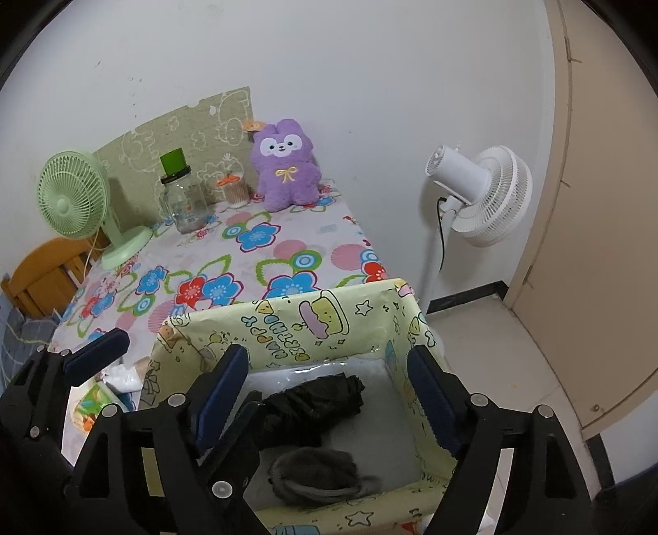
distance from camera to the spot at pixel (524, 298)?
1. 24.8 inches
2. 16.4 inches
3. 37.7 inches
3.

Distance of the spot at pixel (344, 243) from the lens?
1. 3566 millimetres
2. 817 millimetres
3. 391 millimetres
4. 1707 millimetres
3.

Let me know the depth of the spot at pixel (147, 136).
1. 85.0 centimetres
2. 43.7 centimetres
2.

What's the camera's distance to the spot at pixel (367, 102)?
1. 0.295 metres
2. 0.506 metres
2.

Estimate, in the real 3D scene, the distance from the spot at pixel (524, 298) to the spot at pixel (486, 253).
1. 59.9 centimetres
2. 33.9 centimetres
2.

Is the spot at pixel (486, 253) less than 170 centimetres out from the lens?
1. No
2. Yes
2.

